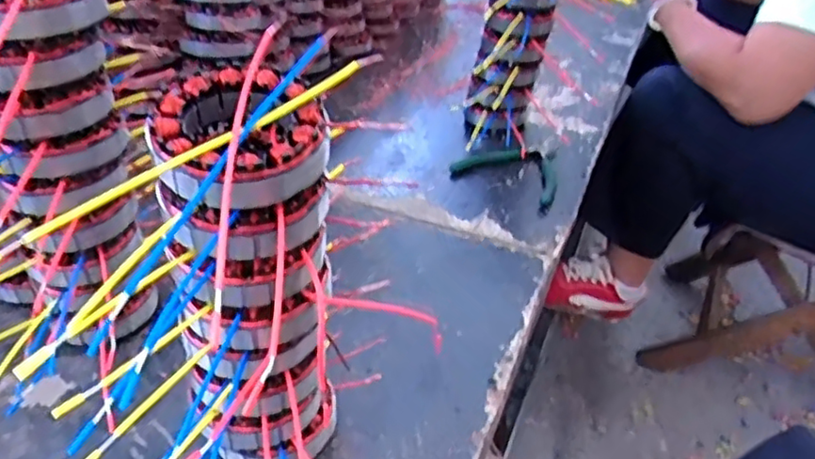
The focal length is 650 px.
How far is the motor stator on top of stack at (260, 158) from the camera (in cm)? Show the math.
Edges: (146, 140), (330, 141)
True size ≈ 9.3 cm
Apparent size = √((330 − 146)² + (141 − 140)²) = 184 px
Depth = focal length × true size / apparent size = 650 × 9.3 / 184 = 32.9 cm
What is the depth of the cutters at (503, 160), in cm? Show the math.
Edges: (451, 163), (553, 202)
True size ≈ 13.2 cm
Apparent size = √((553 − 451)² + (202 − 163)²) = 109 px
Depth = focal length × true size / apparent size = 650 × 13.2 / 109 = 78.7 cm
